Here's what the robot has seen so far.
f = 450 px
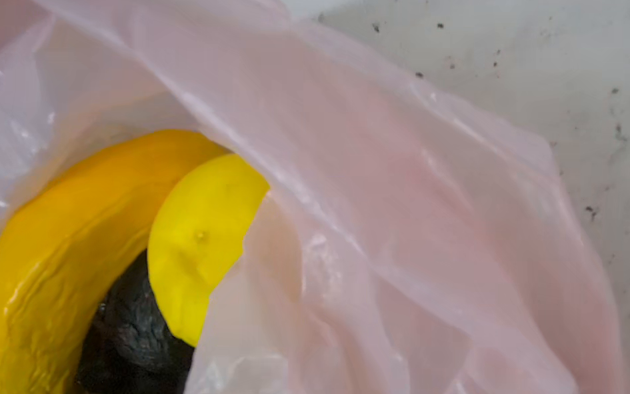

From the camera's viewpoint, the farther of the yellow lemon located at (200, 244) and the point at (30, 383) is the point at (30, 383).
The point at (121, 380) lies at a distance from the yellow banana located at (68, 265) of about 4.8 centimetres.
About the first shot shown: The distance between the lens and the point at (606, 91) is 14.3 centimetres.
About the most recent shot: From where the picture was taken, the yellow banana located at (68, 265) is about 16.9 centimetres away.
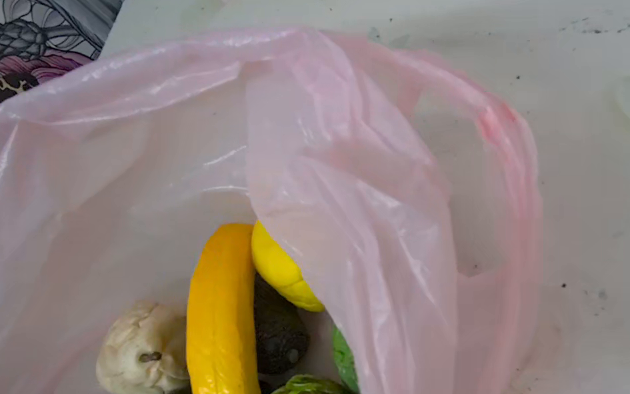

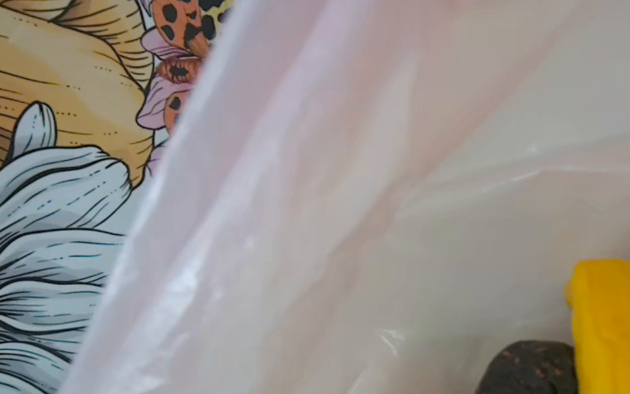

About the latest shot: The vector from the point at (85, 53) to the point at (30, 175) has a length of 9.4 centimetres.
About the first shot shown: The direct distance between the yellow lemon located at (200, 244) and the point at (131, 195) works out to 3.6 centimetres.
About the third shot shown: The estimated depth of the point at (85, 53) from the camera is 40.9 centimetres.
